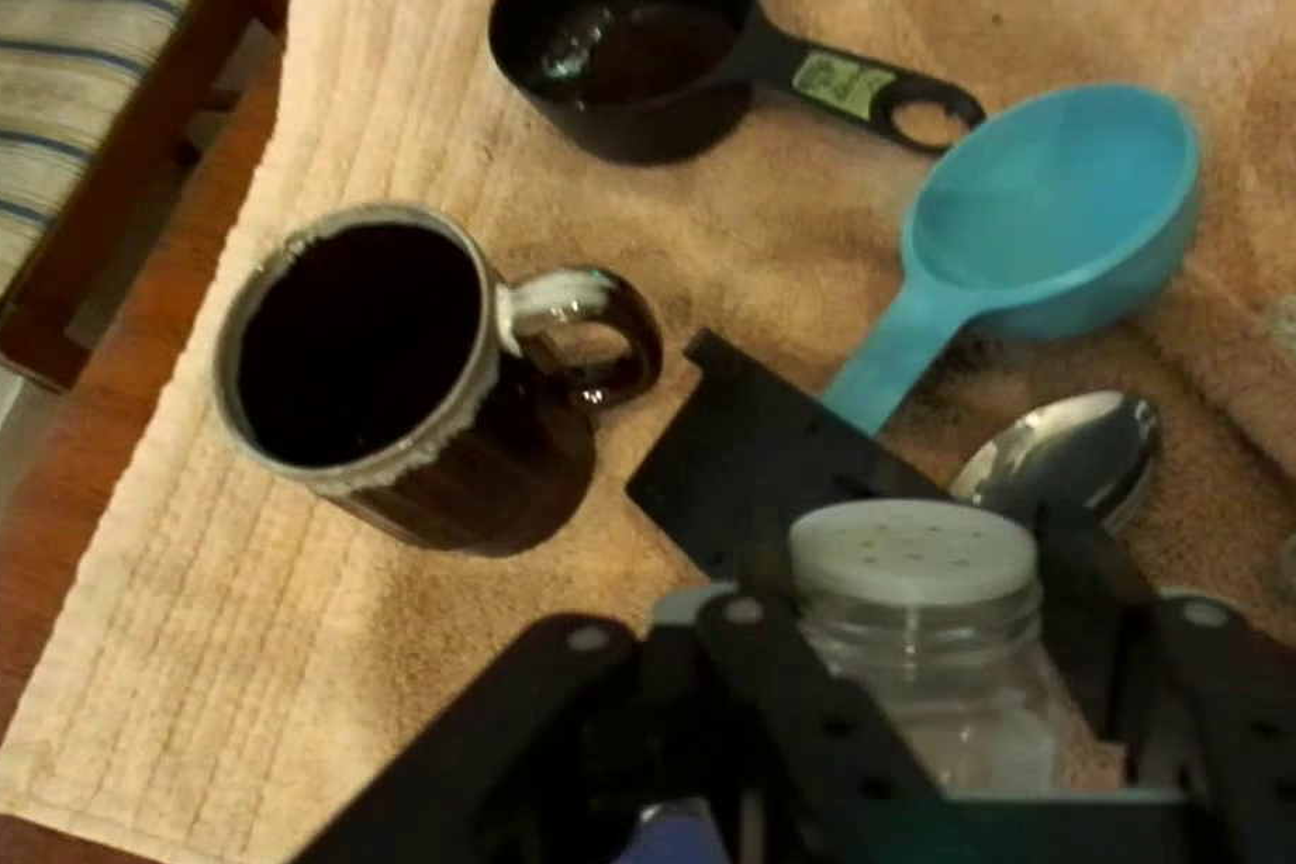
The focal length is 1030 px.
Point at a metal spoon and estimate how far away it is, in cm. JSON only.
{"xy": [1077, 452], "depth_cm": 25.8}
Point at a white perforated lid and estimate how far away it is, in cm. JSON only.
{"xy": [908, 553], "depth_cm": 15.8}
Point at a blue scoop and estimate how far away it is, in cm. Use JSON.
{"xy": [1051, 220], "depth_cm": 26.2}
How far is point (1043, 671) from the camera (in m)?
0.156
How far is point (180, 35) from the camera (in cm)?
101.8
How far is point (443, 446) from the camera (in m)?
0.237
